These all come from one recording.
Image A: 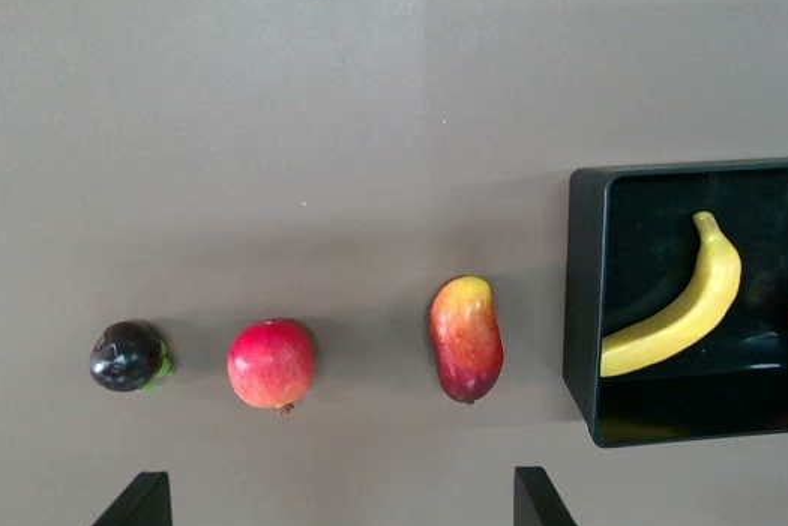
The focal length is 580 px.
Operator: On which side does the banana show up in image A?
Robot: Right
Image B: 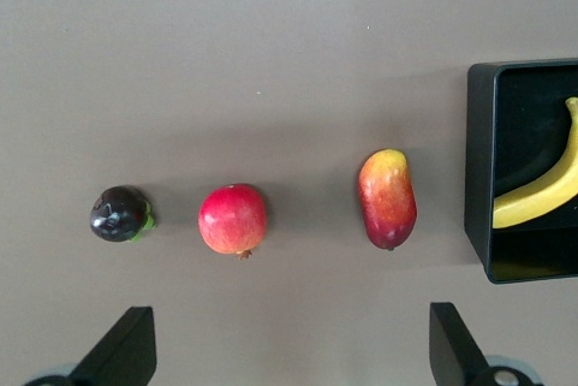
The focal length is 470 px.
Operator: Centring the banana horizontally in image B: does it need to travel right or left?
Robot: Left
